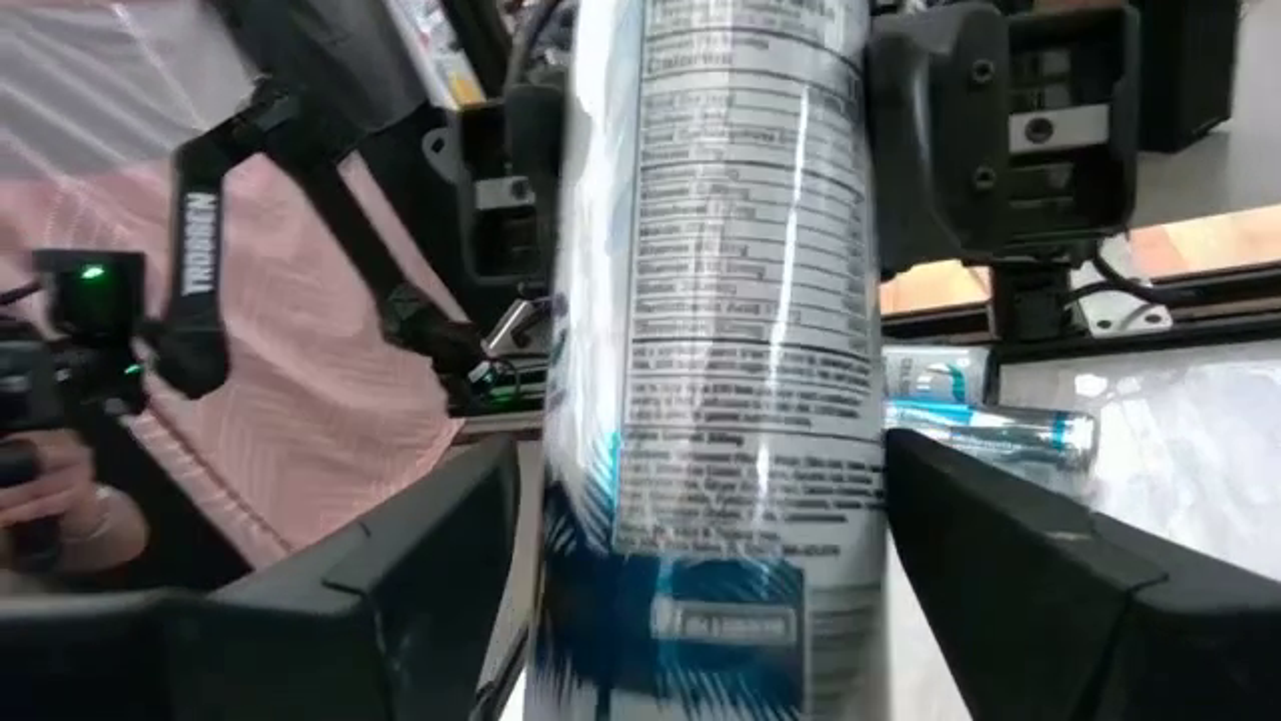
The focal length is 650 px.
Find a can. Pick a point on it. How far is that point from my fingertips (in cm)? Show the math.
Where the fingertips would meet: pixel (695, 471), depth ≈ 10.9 cm
Can: pixel (709, 597), depth ≈ 8.2 cm
Forward = object depth - fingertip depth = 8.2 - 10.9 = -2.7 cm
Right of the fingertips ≈ -0.1 cm
Down from the fingertips ≈ 1.2 cm
Distance = √(forward² + right² + down²) = √((-2.7)² + (-0.1)² + 1.2²) = 3.0 cm
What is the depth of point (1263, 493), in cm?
36.9
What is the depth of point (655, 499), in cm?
8.5
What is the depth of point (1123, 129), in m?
0.159
